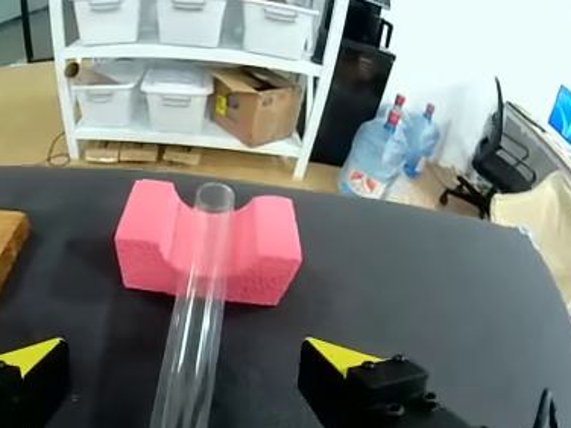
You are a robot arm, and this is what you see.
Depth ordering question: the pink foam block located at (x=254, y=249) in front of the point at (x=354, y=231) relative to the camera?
yep
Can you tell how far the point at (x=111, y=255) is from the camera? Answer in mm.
154 millimetres
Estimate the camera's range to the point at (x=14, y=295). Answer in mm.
115 millimetres
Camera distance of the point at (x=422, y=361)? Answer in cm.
16.3 centimetres
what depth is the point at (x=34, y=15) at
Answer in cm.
197.9 centimetres
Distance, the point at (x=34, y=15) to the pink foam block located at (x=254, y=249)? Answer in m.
3.574 metres
